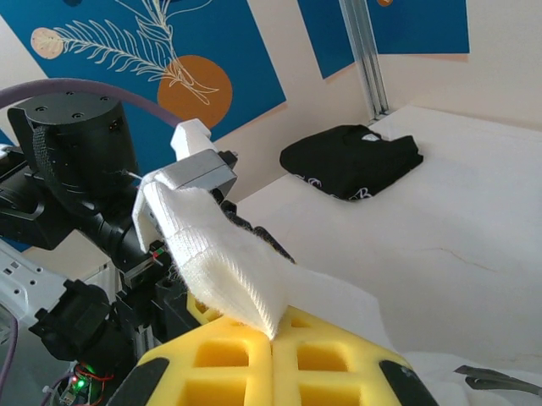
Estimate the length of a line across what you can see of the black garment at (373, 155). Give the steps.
Actual span: about 22.3 cm
Opposite edges: (302, 179), (413, 142)
Span in pixels = sqrt((413 - 302)^2 + (179 - 142)^2) = 117 px
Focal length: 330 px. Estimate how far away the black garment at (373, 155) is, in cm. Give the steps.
Depth = focal length * actual span / span in pixels = 330 * 22.3 / 117 = 62.9 cm
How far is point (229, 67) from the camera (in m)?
0.72
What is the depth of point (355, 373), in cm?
6.0
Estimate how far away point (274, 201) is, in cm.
70.4
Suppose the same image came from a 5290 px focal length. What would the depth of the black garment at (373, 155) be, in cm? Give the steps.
Depth = focal length * actual span / span in pixels = 5290 * 22.3 / 117 = 1008.3 cm
